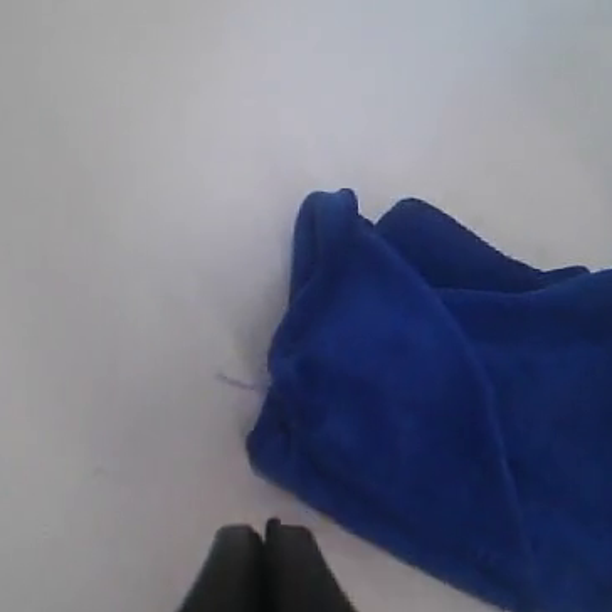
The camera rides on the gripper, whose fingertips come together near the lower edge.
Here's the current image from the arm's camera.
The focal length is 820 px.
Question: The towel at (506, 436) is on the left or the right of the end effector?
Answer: right

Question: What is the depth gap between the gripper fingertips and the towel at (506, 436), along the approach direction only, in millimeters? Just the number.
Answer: 199

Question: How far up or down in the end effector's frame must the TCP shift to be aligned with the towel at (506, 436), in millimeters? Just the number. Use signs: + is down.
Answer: 70

